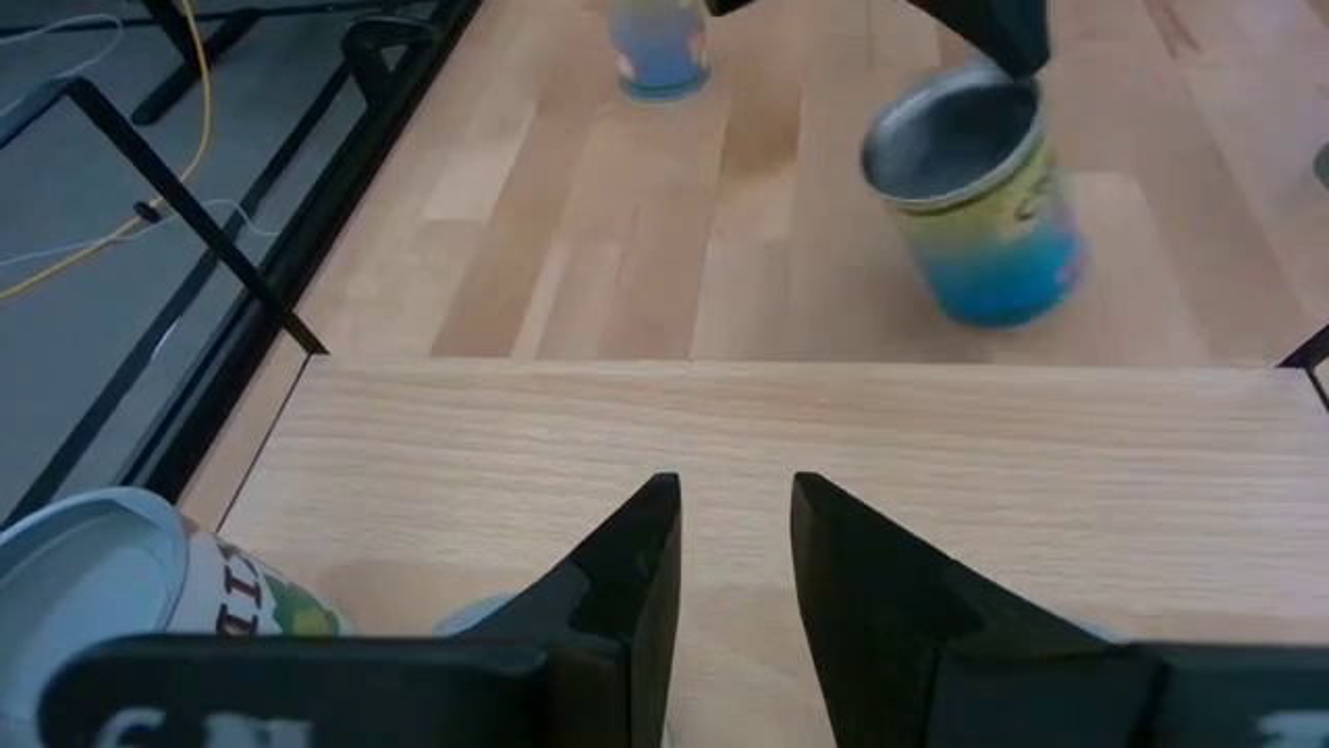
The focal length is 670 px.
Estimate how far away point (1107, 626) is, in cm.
20.0
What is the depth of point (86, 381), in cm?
159.9
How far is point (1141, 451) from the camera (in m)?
0.23
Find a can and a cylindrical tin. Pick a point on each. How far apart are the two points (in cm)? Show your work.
Can: pixel (113, 570), depth ≈ 16.8 cm
Cylindrical tin: pixel (958, 152), depth ≈ 25.6 cm
Offset in the image plane ≈ 28.5 cm
Depth offset = 25.6 − 16.8 = 8.8 cm
Distance = √(offset in the image plane² + depth offset²) = √(28.5² + 8.8²) = 29.8 cm
